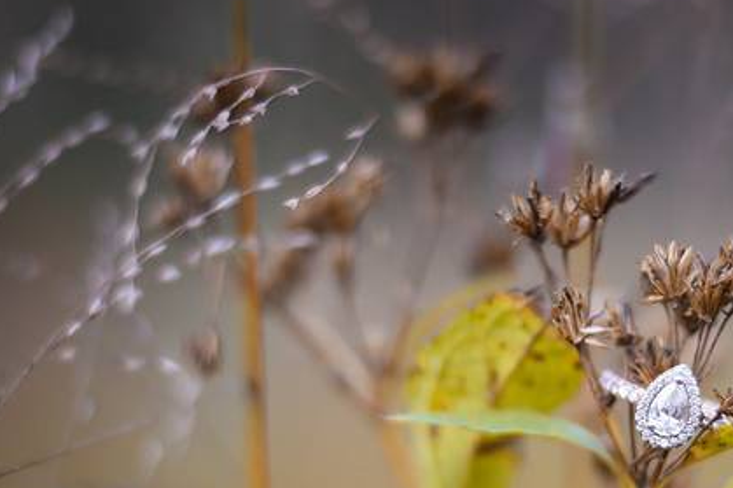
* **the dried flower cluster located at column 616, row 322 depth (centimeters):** 29
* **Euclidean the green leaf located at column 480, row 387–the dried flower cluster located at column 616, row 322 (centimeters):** 4
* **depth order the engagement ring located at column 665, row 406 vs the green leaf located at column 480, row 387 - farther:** green leaf
